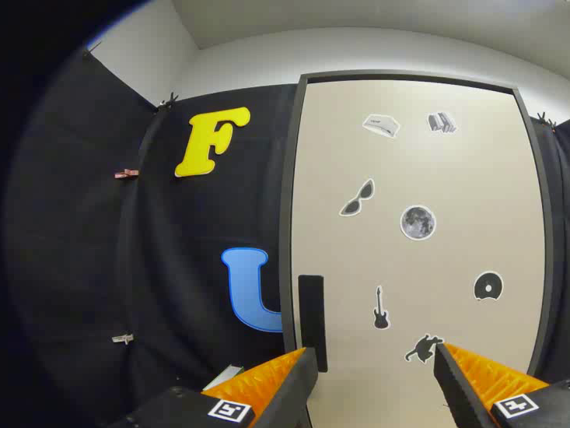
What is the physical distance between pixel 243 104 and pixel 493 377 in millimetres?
1033

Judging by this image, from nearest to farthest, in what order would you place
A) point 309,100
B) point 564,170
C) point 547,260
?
point 547,260 → point 309,100 → point 564,170

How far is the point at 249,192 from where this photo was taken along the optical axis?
78.5cm

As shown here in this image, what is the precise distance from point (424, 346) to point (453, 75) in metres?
0.443

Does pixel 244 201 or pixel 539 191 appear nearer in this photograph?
pixel 539 191

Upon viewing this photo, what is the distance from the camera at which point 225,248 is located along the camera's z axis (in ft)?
2.503

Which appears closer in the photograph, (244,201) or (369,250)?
(369,250)

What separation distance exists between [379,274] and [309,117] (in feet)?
0.819

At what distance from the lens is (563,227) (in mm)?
487

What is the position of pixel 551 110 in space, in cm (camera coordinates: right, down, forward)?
(136.6, -78.4, 71.7)

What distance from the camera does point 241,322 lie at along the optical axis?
704 mm

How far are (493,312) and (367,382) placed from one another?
0.186 m

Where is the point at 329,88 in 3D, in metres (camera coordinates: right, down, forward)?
(0.047, -0.212, 0.331)

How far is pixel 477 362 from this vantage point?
8.0cm

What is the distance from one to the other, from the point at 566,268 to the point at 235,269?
1128 mm

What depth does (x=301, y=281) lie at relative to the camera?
0.916ft

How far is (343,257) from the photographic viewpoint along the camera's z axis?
273 millimetres

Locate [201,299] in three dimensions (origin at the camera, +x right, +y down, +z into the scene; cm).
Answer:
(-28.7, 29.1, 75.3)

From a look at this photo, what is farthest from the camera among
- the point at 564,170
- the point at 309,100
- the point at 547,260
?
the point at 564,170

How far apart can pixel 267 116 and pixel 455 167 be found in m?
0.733

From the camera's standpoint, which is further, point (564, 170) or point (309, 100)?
point (564, 170)

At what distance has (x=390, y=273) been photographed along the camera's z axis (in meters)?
0.252

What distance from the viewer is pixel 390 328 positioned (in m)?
0.239
